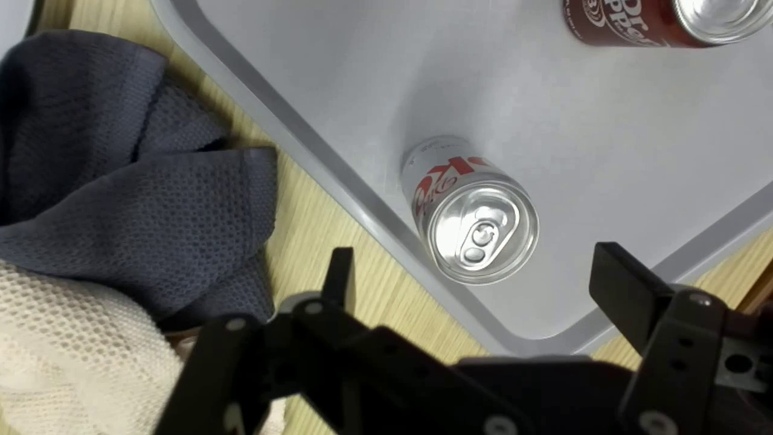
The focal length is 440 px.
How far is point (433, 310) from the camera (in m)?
0.35
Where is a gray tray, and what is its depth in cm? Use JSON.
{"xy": [604, 133], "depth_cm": 30.4}
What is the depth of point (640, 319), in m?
0.13
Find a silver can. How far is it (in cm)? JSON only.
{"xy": [468, 206], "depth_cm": 20.3}
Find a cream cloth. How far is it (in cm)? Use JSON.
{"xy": [66, 344], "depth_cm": 24.8}
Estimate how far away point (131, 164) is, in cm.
24.5
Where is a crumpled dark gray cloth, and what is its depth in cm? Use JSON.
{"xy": [180, 212], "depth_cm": 26.9}
